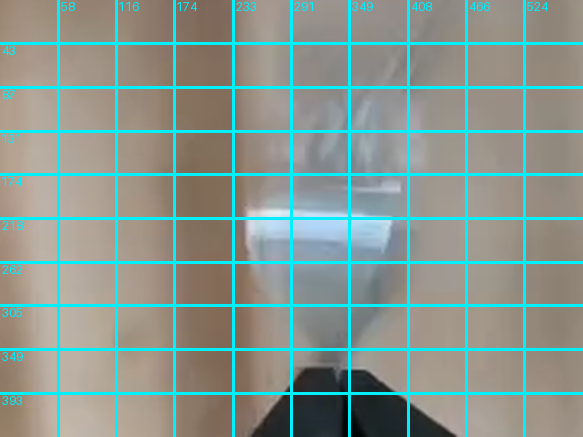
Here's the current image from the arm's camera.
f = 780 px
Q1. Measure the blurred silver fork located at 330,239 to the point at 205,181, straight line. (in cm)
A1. 2.4 cm.

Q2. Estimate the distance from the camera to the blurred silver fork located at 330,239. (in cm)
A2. 13.7 cm.

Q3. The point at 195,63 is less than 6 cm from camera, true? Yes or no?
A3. No.

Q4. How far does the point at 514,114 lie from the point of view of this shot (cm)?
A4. 13.6 cm.

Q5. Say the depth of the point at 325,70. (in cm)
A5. 13.6 cm.

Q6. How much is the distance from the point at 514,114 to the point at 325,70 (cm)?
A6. 3.3 cm.

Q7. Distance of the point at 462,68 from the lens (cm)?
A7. 13.6 cm.

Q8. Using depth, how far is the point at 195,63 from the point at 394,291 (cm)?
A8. 5.3 cm.

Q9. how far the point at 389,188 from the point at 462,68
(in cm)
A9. 2.4 cm.

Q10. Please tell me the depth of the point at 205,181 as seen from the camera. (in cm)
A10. 13.7 cm.

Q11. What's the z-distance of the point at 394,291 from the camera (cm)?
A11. 13.8 cm.

